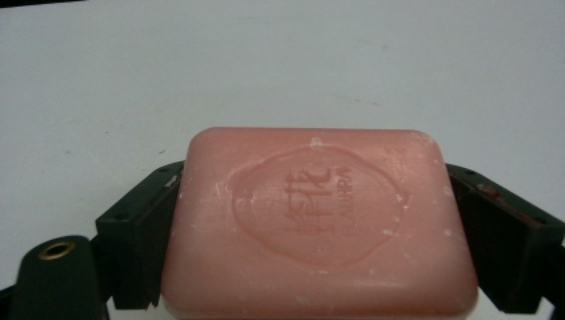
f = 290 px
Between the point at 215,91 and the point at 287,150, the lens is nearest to the point at 287,150.
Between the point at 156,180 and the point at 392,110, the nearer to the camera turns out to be the point at 156,180.
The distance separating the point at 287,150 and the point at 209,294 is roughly 1.6 in.
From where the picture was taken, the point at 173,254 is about 2.7 in away.
